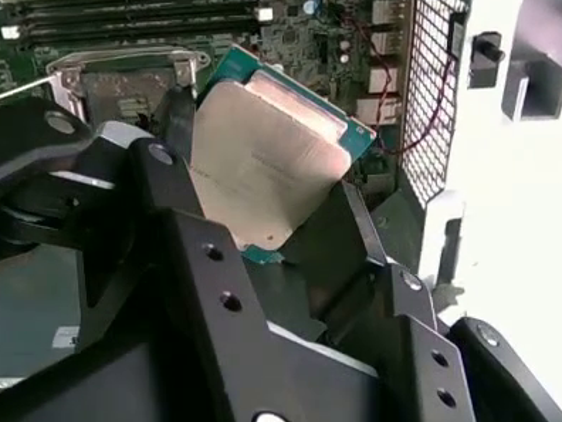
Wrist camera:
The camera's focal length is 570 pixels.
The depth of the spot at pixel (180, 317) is 7cm.
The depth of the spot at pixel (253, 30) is 33cm.
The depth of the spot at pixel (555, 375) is 54cm.
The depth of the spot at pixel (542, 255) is 46cm.
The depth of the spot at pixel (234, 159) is 15cm.
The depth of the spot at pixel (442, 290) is 27cm.
